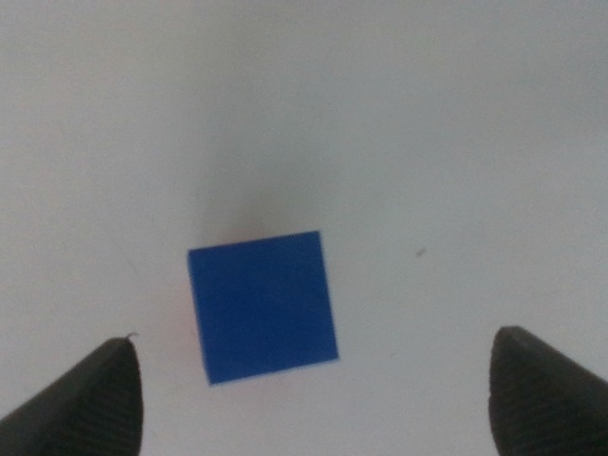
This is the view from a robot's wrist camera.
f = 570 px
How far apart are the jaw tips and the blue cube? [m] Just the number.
0.094
